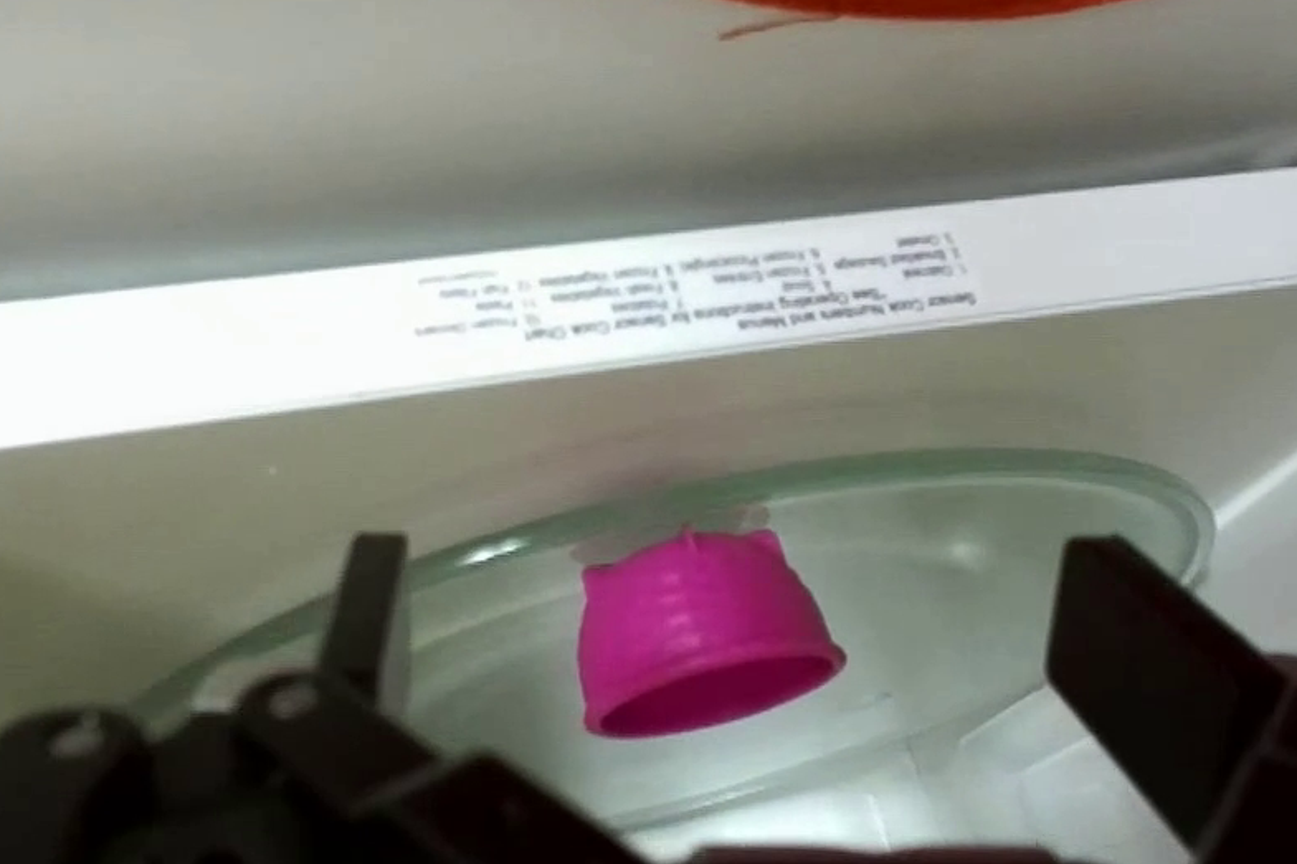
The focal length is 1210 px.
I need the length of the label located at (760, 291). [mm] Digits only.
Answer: 121
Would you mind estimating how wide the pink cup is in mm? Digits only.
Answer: 53
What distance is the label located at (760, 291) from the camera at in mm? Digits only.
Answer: 254
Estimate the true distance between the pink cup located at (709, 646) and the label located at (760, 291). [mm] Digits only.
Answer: 75
